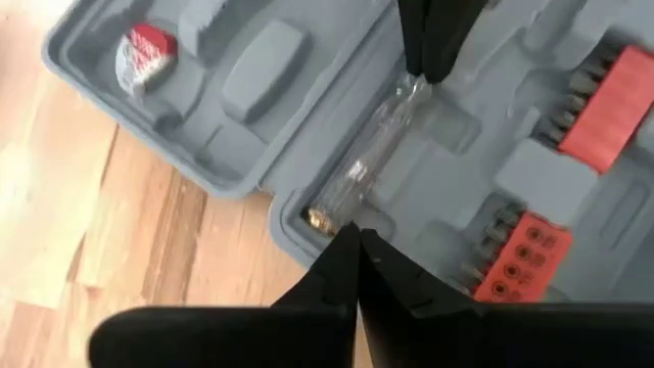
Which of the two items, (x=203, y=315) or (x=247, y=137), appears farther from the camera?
(x=247, y=137)

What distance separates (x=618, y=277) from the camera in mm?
126

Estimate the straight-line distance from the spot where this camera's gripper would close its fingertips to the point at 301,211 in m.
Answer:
0.028

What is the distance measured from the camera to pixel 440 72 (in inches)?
4.50

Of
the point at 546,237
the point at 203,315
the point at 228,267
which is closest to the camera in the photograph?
the point at 203,315

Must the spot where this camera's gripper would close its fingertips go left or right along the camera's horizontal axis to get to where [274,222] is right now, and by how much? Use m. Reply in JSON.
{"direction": "left", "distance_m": 0.031}

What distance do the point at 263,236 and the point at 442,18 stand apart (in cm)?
11.1

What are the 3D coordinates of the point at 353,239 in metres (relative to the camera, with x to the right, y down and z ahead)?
(0.006, 0.015, 0.092)

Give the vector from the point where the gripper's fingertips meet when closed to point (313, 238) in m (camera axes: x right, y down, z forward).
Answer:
(-0.016, 0.000, 0.013)

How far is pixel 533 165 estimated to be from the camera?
0.402ft

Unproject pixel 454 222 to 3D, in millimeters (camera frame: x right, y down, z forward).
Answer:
(49, 14, 131)

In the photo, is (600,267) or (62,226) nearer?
(600,267)

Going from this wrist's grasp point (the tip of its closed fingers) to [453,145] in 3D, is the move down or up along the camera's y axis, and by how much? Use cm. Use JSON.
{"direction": "up", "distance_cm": 3.6}

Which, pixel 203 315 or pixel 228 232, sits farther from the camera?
pixel 228 232

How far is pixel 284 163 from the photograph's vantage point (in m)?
0.128

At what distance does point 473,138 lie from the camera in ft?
0.439

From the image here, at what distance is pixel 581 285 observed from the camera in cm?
12.6

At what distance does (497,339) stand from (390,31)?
0.409 feet

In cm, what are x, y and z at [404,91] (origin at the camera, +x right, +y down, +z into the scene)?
(2.9, -3.8, 13.0)

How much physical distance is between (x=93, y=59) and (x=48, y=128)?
0.048 m

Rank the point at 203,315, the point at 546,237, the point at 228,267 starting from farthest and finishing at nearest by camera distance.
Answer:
the point at 228,267 → the point at 546,237 → the point at 203,315

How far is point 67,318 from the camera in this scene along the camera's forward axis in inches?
6.17

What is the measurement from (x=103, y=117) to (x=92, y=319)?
10.3cm

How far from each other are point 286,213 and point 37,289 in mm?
140

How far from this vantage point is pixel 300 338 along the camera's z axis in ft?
0.115

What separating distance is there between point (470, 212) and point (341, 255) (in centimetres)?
7.2

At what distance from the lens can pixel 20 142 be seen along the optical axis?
17.9cm
